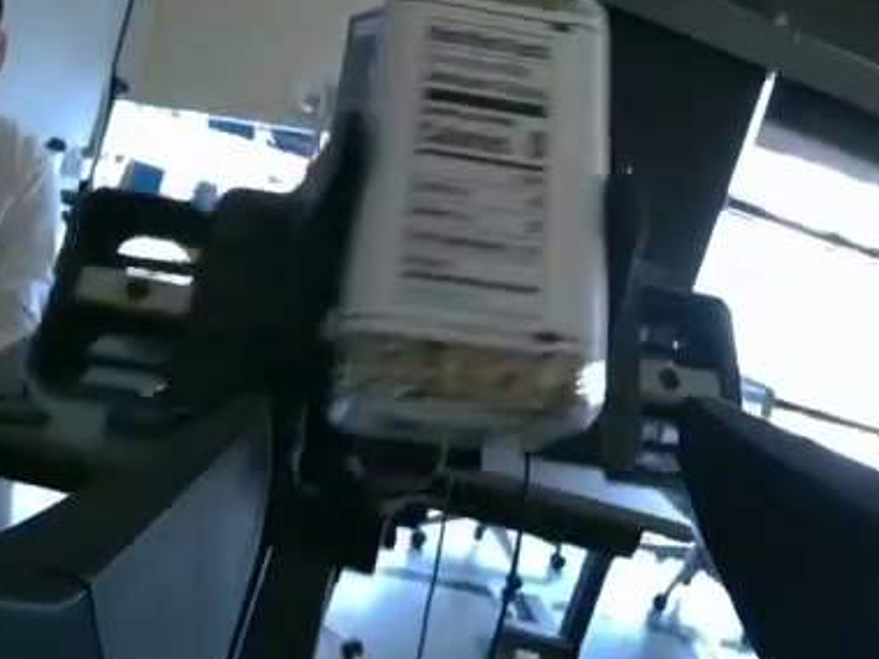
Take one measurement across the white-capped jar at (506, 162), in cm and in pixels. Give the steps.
Physical size ≈ 3.8 cm
Opposite edges: (372, 154), (606, 168)
Size in the image = sqrt((606 - 372)^2 + (168 - 154)^2) = 234 px
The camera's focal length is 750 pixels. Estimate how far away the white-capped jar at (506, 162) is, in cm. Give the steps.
Depth = focal length * physical size / size in the image = 750 * 3.8 / 234 = 12.2 cm
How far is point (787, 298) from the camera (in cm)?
345.6
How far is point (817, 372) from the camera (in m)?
3.550
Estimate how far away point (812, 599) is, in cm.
7.7
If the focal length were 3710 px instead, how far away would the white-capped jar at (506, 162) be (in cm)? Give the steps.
Depth = focal length * physical size / size in the image = 3710 * 3.8 / 234 = 60.2 cm
